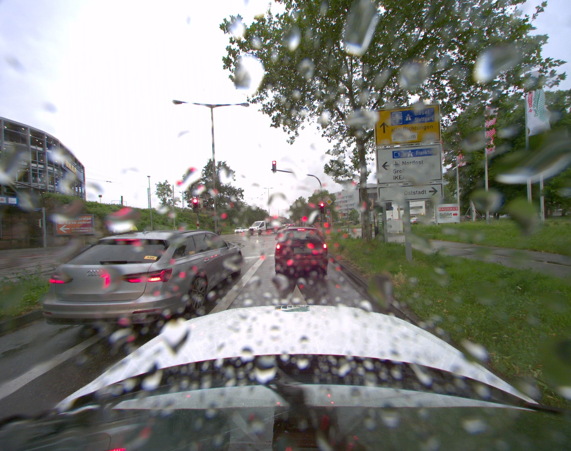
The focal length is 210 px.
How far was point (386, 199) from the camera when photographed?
6.80m

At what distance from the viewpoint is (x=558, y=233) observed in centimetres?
1142

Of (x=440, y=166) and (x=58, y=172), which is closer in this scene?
(x=440, y=166)

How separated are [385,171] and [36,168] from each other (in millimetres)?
85096

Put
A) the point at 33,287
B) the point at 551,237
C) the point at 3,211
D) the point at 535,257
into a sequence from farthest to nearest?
1. the point at 3,211
2. the point at 551,237
3. the point at 535,257
4. the point at 33,287

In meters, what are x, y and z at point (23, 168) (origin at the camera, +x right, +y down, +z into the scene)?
(-66.25, -13.63, 53.30)

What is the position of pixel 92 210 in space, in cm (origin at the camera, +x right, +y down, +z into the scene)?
(-2855, -197, 3092)

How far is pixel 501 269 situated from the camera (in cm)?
490

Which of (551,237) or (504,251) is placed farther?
(551,237)

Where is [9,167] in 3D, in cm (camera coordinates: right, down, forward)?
(-6762, -1343, 5162)

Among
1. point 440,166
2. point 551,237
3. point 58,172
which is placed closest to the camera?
point 440,166

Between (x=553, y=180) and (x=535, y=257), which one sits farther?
(x=553, y=180)

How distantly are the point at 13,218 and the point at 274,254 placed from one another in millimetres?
39323

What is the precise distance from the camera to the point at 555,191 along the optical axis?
800 centimetres

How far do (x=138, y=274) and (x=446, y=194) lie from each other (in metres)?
7.81

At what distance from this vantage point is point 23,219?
26903 millimetres

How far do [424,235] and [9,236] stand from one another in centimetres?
4570

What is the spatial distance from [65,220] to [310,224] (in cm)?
3816

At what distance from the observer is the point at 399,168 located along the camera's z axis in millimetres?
6731

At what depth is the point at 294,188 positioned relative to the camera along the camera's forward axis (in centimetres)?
1692

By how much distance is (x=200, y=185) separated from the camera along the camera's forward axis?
202 ft

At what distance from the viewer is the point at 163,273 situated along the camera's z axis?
3.00m

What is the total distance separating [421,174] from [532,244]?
685 cm
